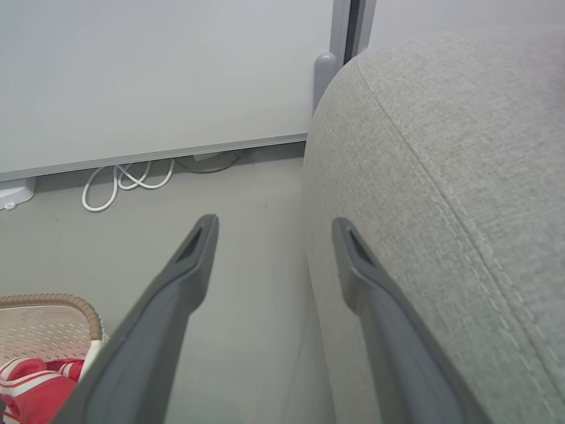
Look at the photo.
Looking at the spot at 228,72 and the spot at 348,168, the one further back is the spot at 228,72.
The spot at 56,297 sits 29.5 cm from the camera.
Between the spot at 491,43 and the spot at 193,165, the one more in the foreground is the spot at 491,43.
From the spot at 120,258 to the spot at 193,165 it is 27.2 cm.
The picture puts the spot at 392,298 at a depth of 7.1 cm.
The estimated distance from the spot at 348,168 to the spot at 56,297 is 32.5 cm.
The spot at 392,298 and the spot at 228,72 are 52.4 cm apart.
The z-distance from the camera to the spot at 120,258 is 51.5 cm.
